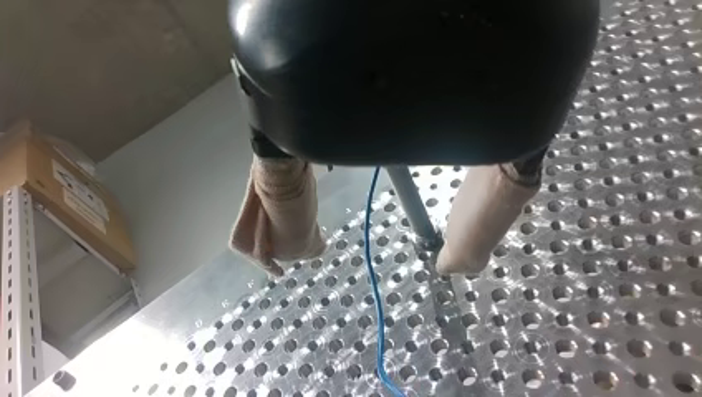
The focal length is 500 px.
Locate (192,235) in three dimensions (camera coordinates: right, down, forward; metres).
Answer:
(-0.522, 0.069, 1.606)

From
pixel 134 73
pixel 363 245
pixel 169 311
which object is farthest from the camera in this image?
pixel 134 73

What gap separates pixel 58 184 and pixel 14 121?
2.438 ft

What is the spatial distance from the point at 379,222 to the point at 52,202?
4.629 feet

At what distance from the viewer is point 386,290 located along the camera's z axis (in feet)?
0.921

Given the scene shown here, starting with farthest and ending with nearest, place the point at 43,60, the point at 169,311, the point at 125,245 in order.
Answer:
the point at 43,60 → the point at 125,245 → the point at 169,311

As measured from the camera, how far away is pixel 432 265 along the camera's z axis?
280 millimetres

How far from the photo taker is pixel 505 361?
227mm

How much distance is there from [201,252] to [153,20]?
1.242 meters

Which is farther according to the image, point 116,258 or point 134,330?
point 116,258

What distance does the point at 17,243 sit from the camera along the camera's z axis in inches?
41.00

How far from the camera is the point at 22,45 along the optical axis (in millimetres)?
1993

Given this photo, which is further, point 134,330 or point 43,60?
point 43,60

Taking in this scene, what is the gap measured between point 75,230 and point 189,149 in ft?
2.202

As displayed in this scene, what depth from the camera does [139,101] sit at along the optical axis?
7.583 ft

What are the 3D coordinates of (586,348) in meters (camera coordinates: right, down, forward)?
(0.099, 0.058, 0.217)

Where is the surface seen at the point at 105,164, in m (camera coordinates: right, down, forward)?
(-1.122, -0.221, 2.252)

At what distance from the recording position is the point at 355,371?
0.254 meters

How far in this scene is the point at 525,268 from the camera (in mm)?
256

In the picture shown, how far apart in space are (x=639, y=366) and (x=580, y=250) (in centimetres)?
6.4

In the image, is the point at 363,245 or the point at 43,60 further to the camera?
the point at 43,60

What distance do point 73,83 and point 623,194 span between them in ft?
7.798

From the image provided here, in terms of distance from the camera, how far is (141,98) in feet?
7.586
